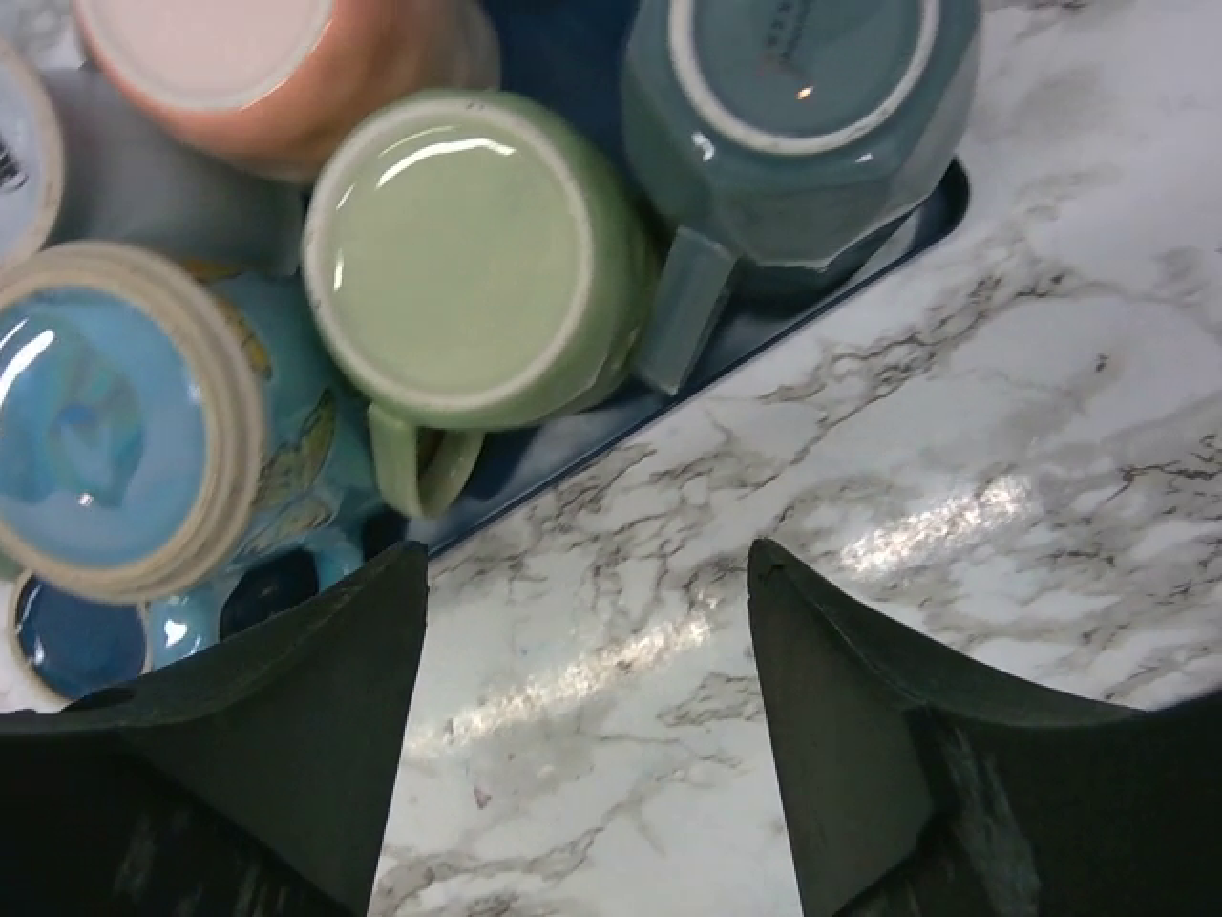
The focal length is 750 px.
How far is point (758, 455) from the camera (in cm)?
25.6
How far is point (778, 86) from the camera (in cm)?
13.5
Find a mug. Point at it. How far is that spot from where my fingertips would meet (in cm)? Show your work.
Where the fingertips would meet: at (585, 562), depth ≈ 14.9 cm
Mug: at (482, 266), depth ≈ 17.2 cm
Ahead = object depth − fingertip depth = 17.2 − 14.9 = 2.3 cm
Right of the fingertips ≈ -2.5 cm
Down from the fingertips ≈ -6.5 cm
Distance = √(ahead² + right² + down²) = √(2.3² + (-2.5)² + (-6.5)²) = 7.3 cm
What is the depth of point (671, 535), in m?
0.265
